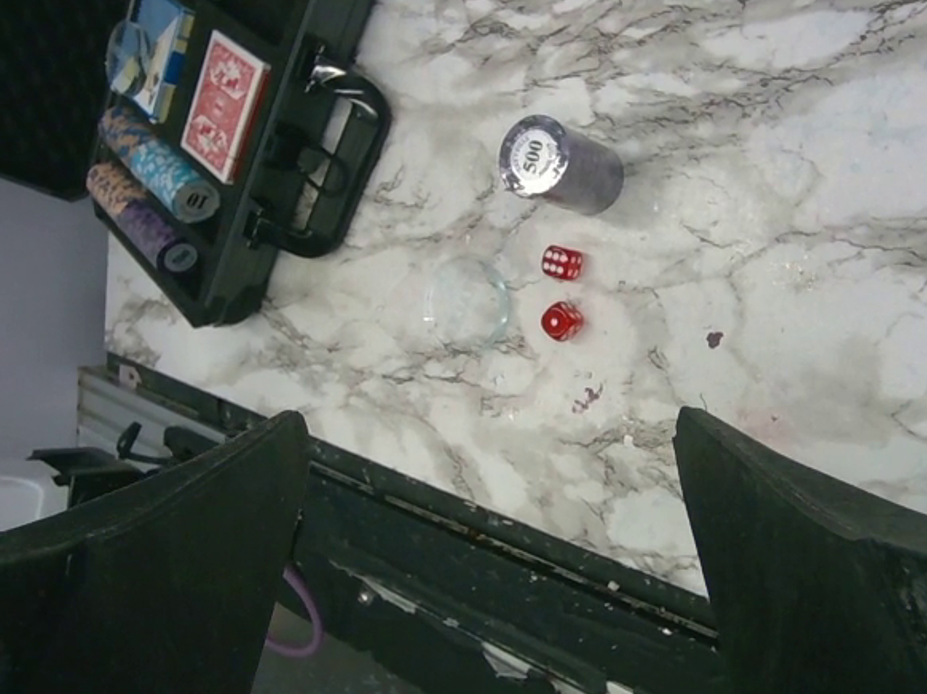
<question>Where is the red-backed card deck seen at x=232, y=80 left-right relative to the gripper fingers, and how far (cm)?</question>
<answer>19.3 left</answer>
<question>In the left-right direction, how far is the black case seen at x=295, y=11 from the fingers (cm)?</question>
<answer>13.7 left</answer>
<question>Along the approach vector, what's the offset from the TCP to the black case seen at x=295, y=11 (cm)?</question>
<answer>35.1</answer>
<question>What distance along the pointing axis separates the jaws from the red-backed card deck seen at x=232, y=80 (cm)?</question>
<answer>34.6</answer>
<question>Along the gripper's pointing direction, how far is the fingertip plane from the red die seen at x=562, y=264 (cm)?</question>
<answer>18.3</answer>
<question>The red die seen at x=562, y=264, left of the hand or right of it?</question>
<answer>right</answer>
